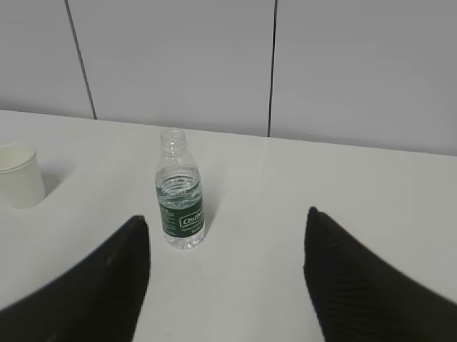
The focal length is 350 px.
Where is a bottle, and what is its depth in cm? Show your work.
Position in the image: (178, 183)
Endpoints: (156, 191), (201, 185)
Apparent span = √((201 − 156)² + (191 − 185)²) = 45 px
Real span ≈ 5.7 cm
Distance = focal length × real span / apparent span = 350 × 5.7 / 45 = 44.3 cm
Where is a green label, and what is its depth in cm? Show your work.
Position in the image: (181, 222)
Endpoints: (162, 222), (203, 216)
Apparent span = √((203 − 162)² + (222 − 216)²) = 41 px
Real span ≈ 5.6 cm
Distance = focal length × real span / apparent span = 350 × 5.6 / 41 = 47.8 cm
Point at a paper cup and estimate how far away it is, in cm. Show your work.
Position in the image: (21, 181)
Endpoints: (13, 144), (25, 207)
Apparent span = √((25 − 13)² + (207 − 144)²) = 64 px
Real span ≈ 10.4 cm
Distance = focal length × real span / apparent span = 350 × 10.4 / 64 = 56.9 cm
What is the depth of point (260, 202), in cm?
57.1
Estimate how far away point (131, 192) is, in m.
0.595
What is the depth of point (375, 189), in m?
0.592
